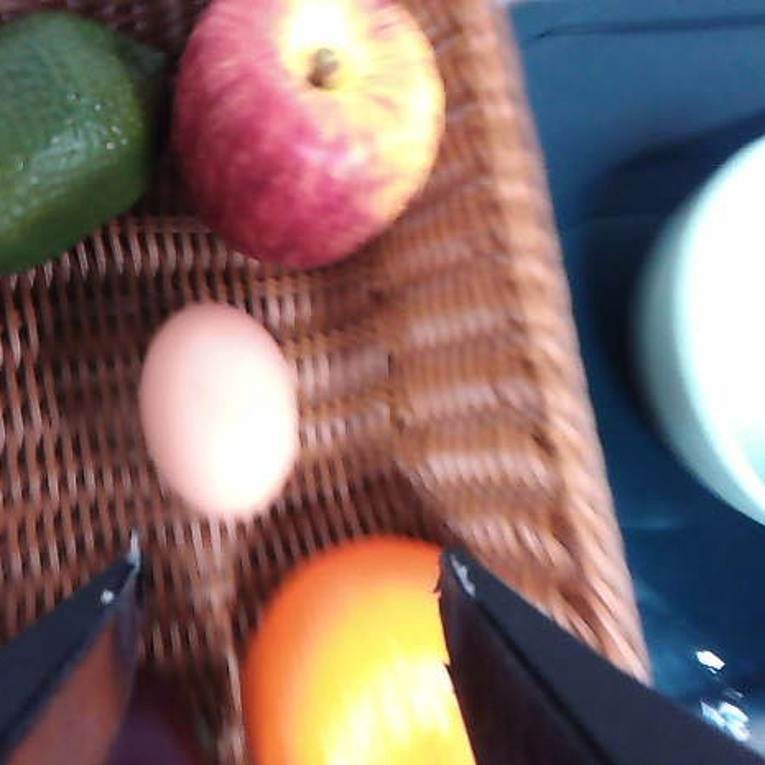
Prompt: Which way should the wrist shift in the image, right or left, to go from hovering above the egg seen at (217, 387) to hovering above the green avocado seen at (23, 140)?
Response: left

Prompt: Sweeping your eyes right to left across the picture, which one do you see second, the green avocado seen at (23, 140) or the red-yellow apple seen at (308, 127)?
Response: the green avocado

